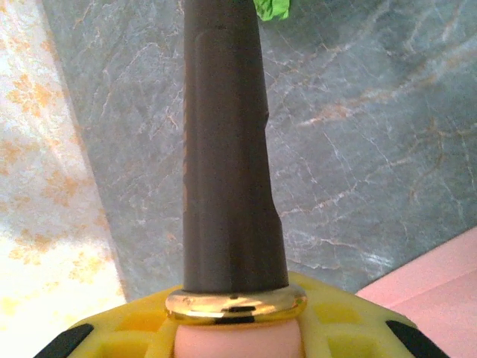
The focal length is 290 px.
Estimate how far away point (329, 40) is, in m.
0.16
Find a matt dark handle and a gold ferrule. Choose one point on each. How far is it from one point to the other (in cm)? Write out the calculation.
Matt dark handle: pixel (234, 253), depth ≈ 6.0 cm
Gold ferrule: pixel (189, 309), depth ≈ 5.7 cm
Gap across the image ≈ 1.3 cm
Depth gap = 6.0 - 5.7 = 0.3 cm
Distance = sqrt(gap across the image^2 + depth gap^2) = sqrt(1.3^2 + 0.3^2) = 1.3 cm
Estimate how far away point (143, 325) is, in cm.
6.8
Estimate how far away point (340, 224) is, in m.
0.18
